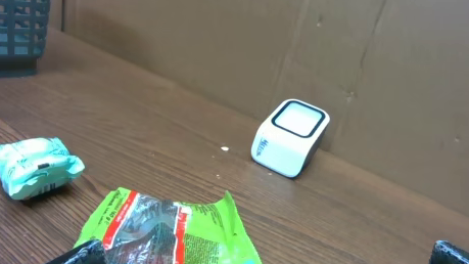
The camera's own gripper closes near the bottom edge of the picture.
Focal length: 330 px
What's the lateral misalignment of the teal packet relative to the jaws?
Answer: 228 mm to the left.
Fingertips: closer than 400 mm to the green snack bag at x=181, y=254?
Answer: Yes.
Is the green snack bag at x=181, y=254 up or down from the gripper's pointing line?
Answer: Down.
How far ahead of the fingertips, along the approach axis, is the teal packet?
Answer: Roughly 211 mm.
